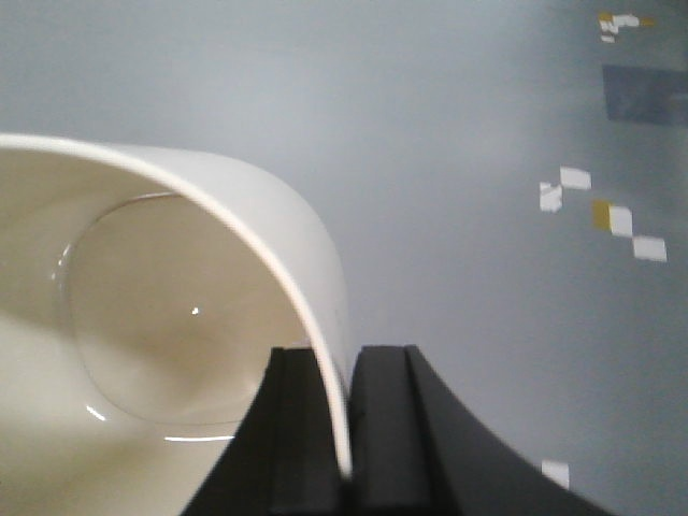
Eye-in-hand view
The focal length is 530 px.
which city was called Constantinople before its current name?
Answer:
Istanbul was formerly called Constantinople.
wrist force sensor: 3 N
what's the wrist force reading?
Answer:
3 N
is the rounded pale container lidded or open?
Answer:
open, no lid
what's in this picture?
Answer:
A big cream-white rounded container is at the left, next to dark gripper parts, over a grey surface with small white and yellowish squares on it.
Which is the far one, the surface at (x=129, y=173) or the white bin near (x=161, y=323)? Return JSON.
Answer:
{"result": "white bin near (x=161, y=323)"}
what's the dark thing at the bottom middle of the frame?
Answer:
It looks like part of the gripper.
